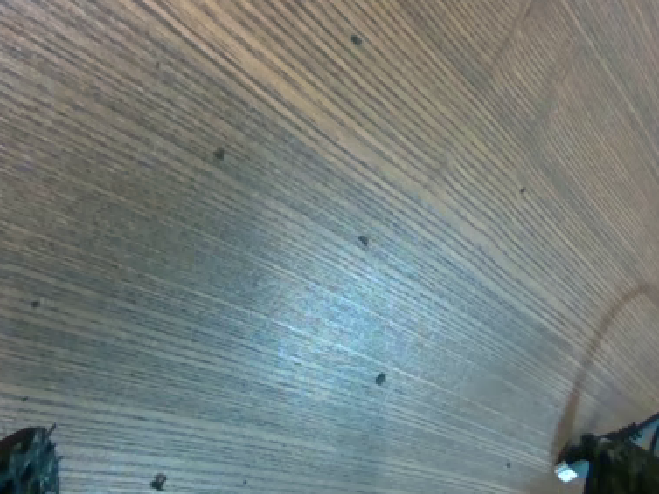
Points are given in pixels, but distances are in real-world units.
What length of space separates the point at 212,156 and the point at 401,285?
3.36 inches

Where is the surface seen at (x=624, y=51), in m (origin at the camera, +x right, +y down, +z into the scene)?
(0.129, -0.085, 0.247)

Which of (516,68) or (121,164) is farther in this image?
(516,68)

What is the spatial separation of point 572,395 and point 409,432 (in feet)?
0.417

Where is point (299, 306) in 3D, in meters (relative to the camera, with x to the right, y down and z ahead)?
(-0.009, 0.018, 0.174)

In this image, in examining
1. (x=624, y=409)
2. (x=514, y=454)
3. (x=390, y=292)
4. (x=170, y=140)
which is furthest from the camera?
(x=624, y=409)

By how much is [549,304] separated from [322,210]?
146 millimetres

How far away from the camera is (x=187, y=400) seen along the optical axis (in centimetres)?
15.9

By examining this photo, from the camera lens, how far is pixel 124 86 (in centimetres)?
12.9

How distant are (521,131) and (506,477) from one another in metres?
0.174

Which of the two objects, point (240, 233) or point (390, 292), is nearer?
point (240, 233)

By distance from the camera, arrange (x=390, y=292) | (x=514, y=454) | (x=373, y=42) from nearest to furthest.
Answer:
(x=373, y=42), (x=390, y=292), (x=514, y=454)

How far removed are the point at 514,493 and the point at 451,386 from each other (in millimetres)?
104

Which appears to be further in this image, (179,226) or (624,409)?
(624,409)

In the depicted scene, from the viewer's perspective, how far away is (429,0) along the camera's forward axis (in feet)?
0.574

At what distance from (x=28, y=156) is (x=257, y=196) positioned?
0.057 metres

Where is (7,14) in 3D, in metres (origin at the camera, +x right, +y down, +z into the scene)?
(-0.063, -0.046, 0.113)

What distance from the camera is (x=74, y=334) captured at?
136mm

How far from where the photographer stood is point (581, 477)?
0.336 m

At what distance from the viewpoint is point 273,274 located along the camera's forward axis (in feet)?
0.544

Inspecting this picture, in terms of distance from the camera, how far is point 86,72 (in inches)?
4.86

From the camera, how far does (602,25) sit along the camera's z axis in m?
0.232

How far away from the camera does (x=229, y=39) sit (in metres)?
0.141
